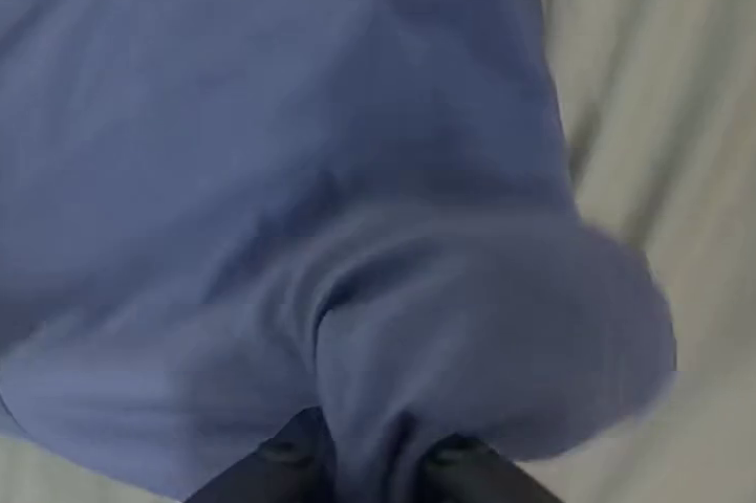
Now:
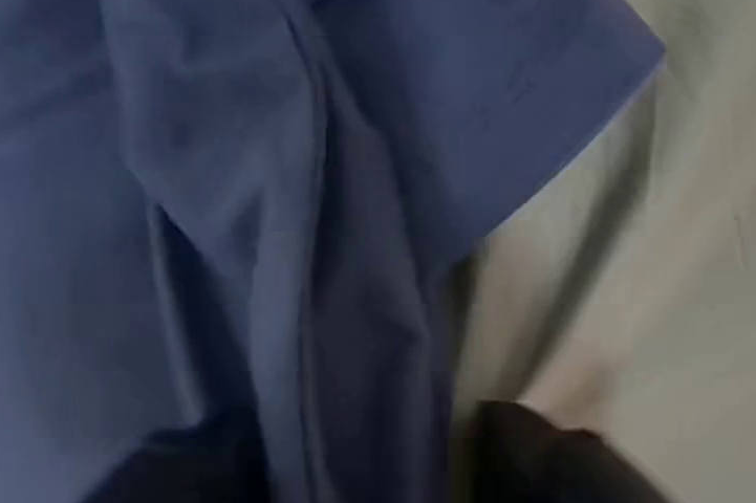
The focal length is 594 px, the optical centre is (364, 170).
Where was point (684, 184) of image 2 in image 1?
out of view
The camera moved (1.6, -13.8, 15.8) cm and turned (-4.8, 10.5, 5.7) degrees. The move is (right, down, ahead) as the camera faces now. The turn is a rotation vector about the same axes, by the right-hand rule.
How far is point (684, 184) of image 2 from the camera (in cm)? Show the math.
Match in image 1: out of view, so can't triangulate
Depth by eye ~ 10.4 cm
